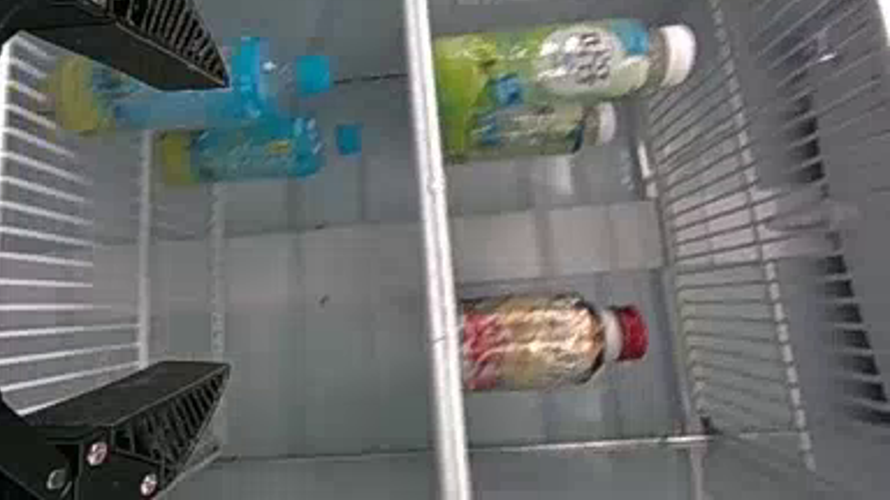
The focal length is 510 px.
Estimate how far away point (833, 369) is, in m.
0.557
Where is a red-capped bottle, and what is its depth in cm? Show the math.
Pixel: (534, 343)
Endpoints: (552, 294), (556, 387)
Size in the image = √((556 − 552)² + (387 − 294)²) = 93 px
Physical size ≈ 6.1 cm
Distance from the camera = focal length × physical size ÷ size in the image = 510 × 6.1 ÷ 93 = 33.5 cm
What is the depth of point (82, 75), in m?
0.367
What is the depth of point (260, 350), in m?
0.632
